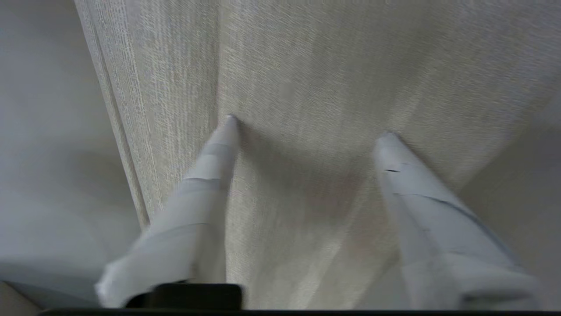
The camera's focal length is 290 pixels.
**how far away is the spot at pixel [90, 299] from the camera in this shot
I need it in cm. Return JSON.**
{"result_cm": 84.7}

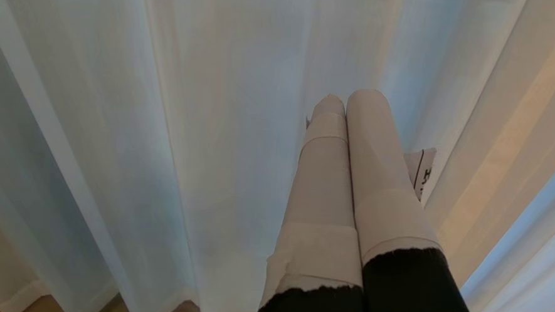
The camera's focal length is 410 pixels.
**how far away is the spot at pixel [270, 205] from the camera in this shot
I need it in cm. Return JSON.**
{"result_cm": 65.0}

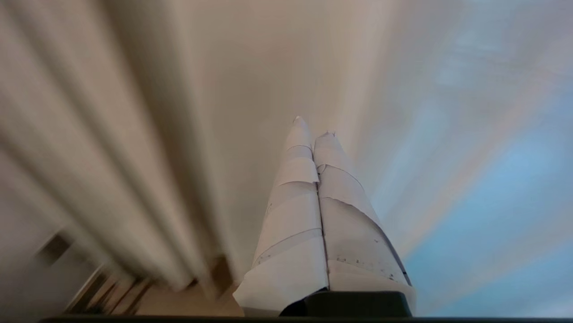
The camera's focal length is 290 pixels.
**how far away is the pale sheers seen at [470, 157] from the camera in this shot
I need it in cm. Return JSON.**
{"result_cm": 44.8}

